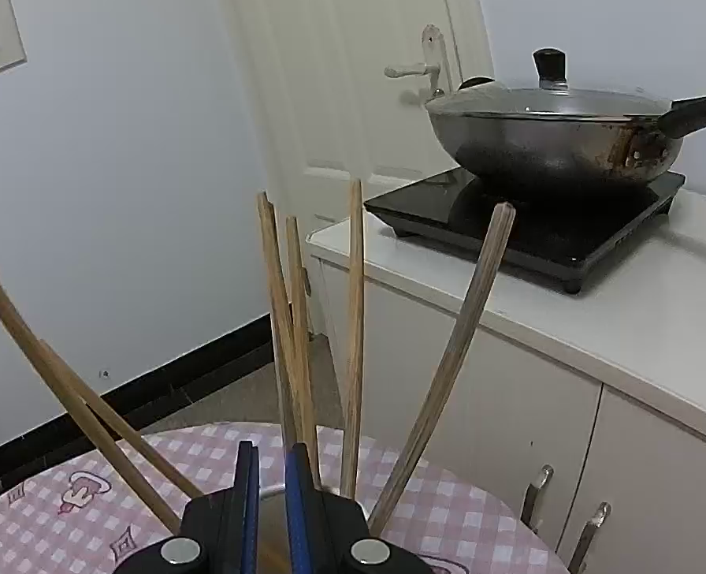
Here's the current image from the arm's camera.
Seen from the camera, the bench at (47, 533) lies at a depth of 12 in.
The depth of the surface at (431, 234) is 19 in.
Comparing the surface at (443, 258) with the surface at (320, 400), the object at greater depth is the surface at (320, 400).
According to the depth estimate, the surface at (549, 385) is 14 in from the camera.
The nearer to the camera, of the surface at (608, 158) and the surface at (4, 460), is the surface at (608, 158).
